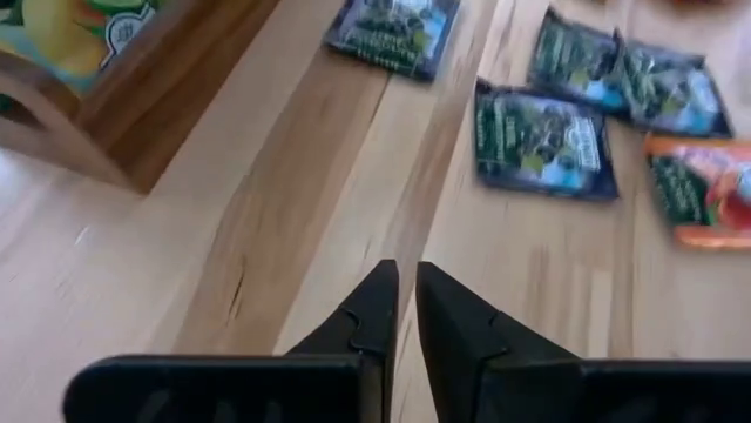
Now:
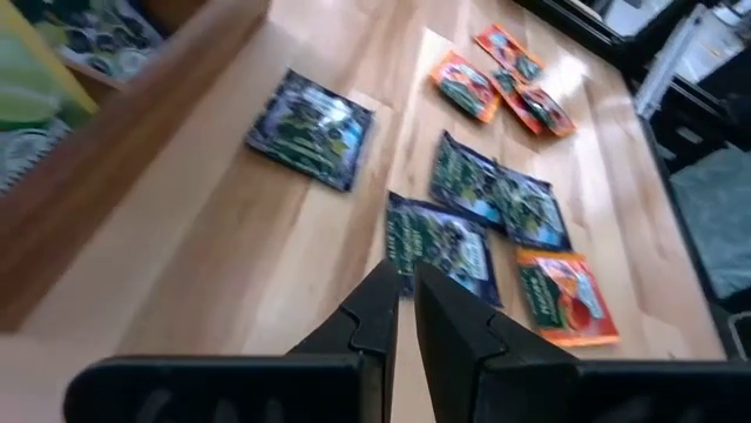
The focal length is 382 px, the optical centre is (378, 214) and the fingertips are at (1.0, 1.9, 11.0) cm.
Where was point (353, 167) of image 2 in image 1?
[437, 57]
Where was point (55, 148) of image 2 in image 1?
[145, 28]
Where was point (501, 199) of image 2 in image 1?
[625, 79]
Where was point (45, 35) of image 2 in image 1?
out of view
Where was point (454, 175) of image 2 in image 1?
[561, 56]
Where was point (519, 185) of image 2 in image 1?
[653, 61]
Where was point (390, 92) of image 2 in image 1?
out of view
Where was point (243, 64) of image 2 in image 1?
out of view
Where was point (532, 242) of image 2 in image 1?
[669, 126]
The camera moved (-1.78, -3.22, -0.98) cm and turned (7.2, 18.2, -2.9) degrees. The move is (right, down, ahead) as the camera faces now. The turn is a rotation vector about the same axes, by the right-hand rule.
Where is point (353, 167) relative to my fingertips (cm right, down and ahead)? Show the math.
Match in image 1: (437, 57)
Lens distortion: small
Corrected for the turn = (437, 57) rotated by (-7.2, -18.2, 2.9) degrees = (321, 111)
Shift in y = 111 - 167 = -56 px
Pixels from centre = 111 - 214 = -103 px
Depth = (focal length * move down - pixels from centre * move ahead) / shift = (382 * (-3.22) - (-103) * (-0.98)) / (-56) = (-1230.04 - 100.94) / (-56) = -1330.98 / (-56) = 23.8 cm
Right of the camera = (x - centre x) * depth / focal length = (353 - 378) * 23.8 / 382 = -1.6 cm
Down from the camera = (y - centre y) * depth / focal length = (167 - 214) * 23.8 / 382 = -2.9 cm
Offset = (right, down, depth) - fingertips = (-1.6, -2.9, 23.8) - (1.0, 1.9, 11.0) = (-2.6, -4.8, 12.8) cm
Between the fingers? no
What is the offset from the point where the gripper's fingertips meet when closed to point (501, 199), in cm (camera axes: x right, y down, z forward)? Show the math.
Match in image 1: (625, 79)
Lens distortion: small
Corrected for the turn = (625, 79) rotated by (-7.2, -18.2, 2.9) degrees = (478, 153)
Shift in y = 153 - 199 = -46 px
Pixels from centre = 153 - 214 = -61 px
Depth = (focal length * move down - pixels from centre * move ahead) / shift = (382 * (-3.22) - (-61) * (-0.98)) / (-46) = (-1230.04 - 59.78) / (-46) = -1289.82 / (-46) = 28.0 cm
Right of the camera = (x - centre x) * depth / focal length = (501 - 378) * 28.0 / 382 = 9.0 cm
Down from the camera = (y - centre y) * depth / focal length = (199 - 214) * 28.0 / 382 = -1.1 cm
Offset = (right, down, depth) - fingertips = (9.0, -1.1, 28.0) - (1.0, 1.9, 11.0) = (8.0, -3.0, 17.0) cm
Between the fingers? no
